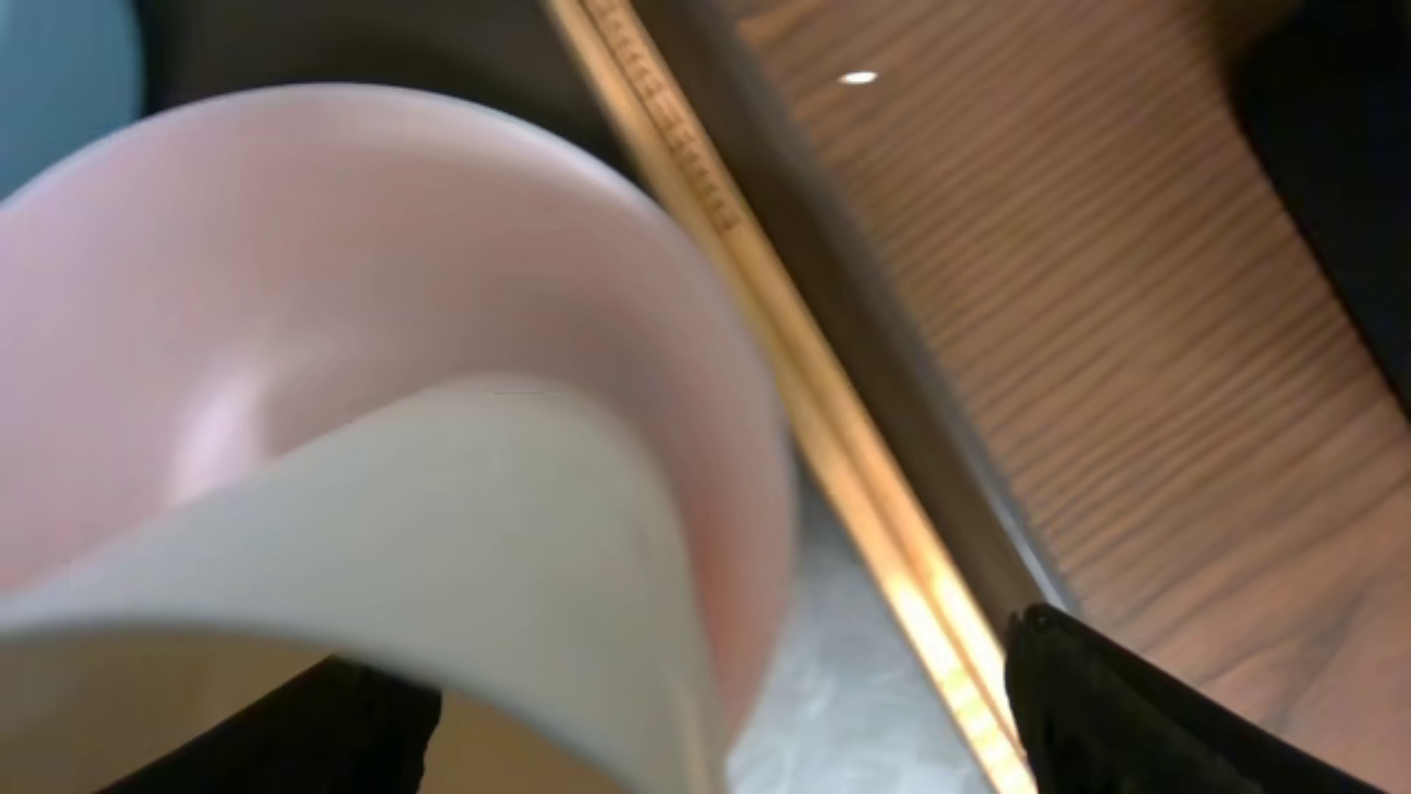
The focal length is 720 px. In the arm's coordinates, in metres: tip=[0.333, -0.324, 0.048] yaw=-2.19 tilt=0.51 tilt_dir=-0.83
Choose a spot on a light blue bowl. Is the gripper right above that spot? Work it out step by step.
Light blue bowl: pixel (71, 45)
Spot straight below the gripper: (684, 596)
Offset right in the picture ~ -0.114 m
Offset up in the picture ~ 0.099 m
Picture right, in the arm's axes = (cos(yaw), sin(yaw)) = (cos(-2.19), sin(-2.19)) = (-0.580, -0.814)
Picture up, in the arm's axes = (-sin(yaw), cos(yaw)) = (0.814, -0.580)
Move = offset right * picture right + offset up * picture up = -0.114 * (-0.580, -0.814) + 0.099 * (0.814, -0.580) = (0.147, 0.035) m
Target = tip + move = (0.333, -0.324) + (0.147, 0.035) = (0.480, -0.289) m
Length of the move = sqrt(0.147**2 + 0.035**2) = 0.151 m
Lined up (within 0.02 m)? 0.151 >= 0.02, so no
